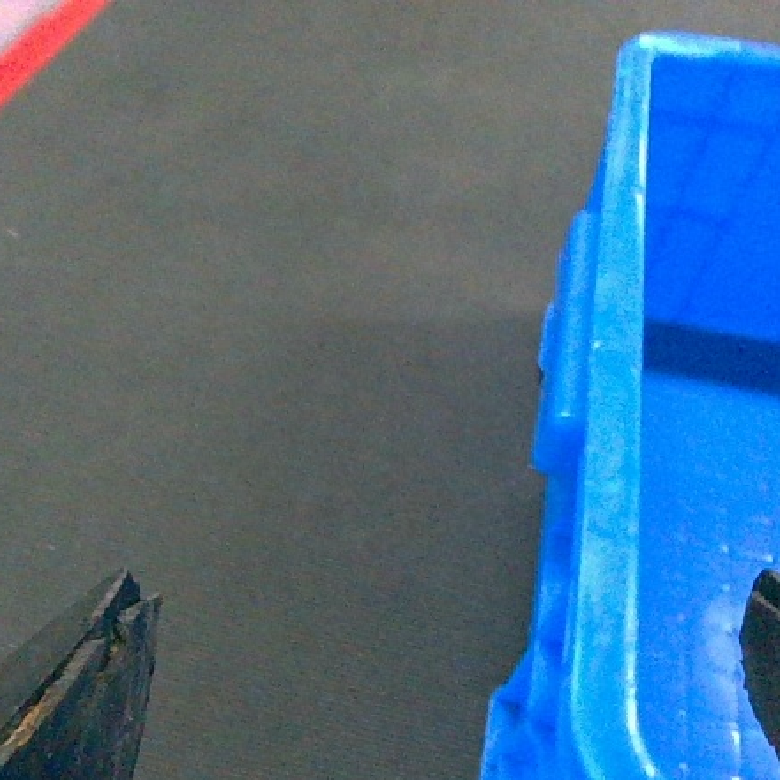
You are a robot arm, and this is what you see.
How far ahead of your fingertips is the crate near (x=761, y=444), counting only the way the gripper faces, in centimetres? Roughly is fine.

Something like 26cm.

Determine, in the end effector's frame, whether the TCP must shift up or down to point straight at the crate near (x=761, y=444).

Go down.

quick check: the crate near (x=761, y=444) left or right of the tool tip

Right, as far as I can tell.

